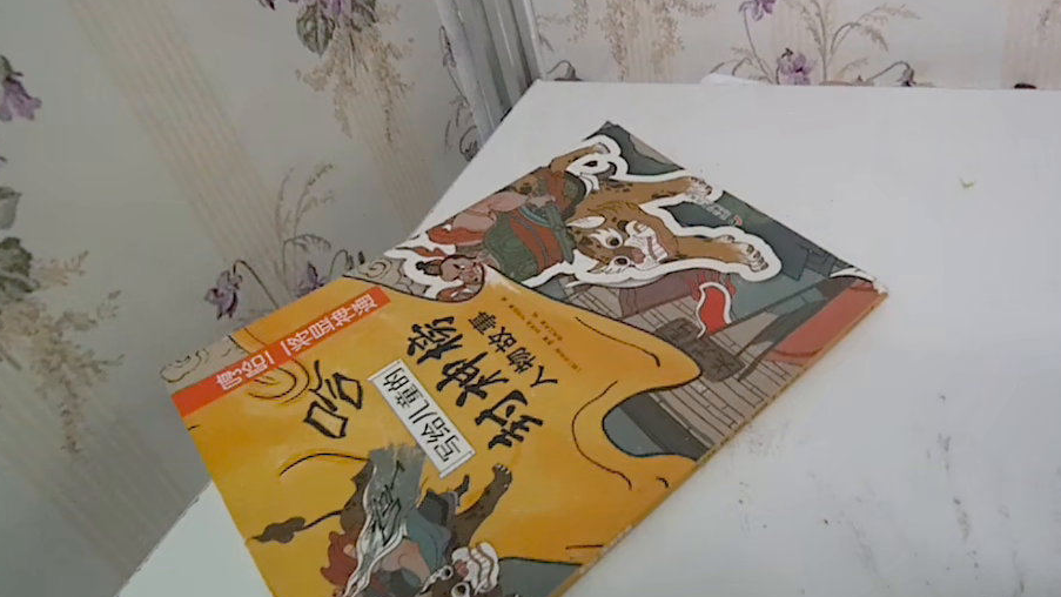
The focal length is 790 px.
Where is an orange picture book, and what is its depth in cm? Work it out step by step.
Position in the image: (461, 415)
Endpoints: (262, 576), (699, 177)
Span in pixels = sqrt((699 - 262)^2 + (576 - 177)^2) = 592 px
Actual span: about 22.8 cm
Depth = focal length * actual span / span in pixels = 790 * 22.8 / 592 = 30.4 cm
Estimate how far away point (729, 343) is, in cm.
29.8
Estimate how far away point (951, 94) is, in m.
0.41
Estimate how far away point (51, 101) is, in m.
0.29
